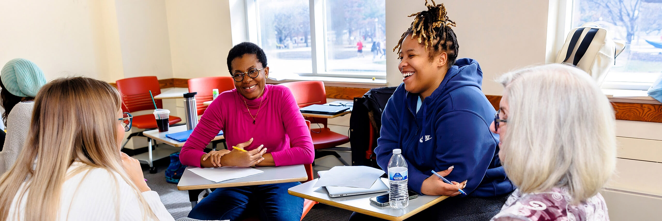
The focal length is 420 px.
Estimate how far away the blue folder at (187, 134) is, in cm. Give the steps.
Edge pixels: (171, 139), (221, 130)
Actual span ≈ 34.0 cm
Span in the image = √((221 − 171)² + (139 − 130)²) = 51 px
Depth = focal length × actual span / span in the image = 420 × 34.0 / 51 = 280.0 cm
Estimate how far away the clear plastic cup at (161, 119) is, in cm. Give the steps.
Edge pixels: (161, 108), (161, 132)
Actual span ≈ 16.8 cm
Span in the image = 132 − 108 = 24 px
Depth = focal length × actual span / span in the image = 420 × 16.8 / 24 = 294.0 cm
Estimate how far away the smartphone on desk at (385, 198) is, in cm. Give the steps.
Edge pixels: (372, 202), (416, 193)
Actual span ≈ 15.8 cm
Span in the image = √((416 − 372)² + (202 − 193)²) = 45 px
Depth = focal length × actual span / span in the image = 420 × 15.8 / 45 = 147.5 cm
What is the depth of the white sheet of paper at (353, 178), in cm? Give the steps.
Edge pixels: (318, 171), (384, 173)
Actual span ≈ 26.5 cm
Span in the image = √((384 − 318)² + (173 − 171)²) = 66 px
Depth = focal length × actual span / span in the image = 420 × 26.5 / 66 = 168.6 cm
